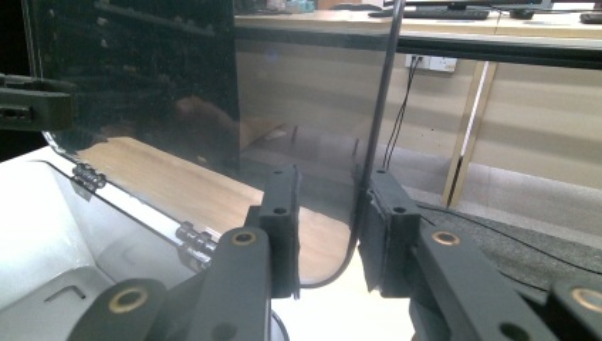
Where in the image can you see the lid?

[178, 85]

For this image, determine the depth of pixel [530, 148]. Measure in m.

1.091 m.

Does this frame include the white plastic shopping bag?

No.

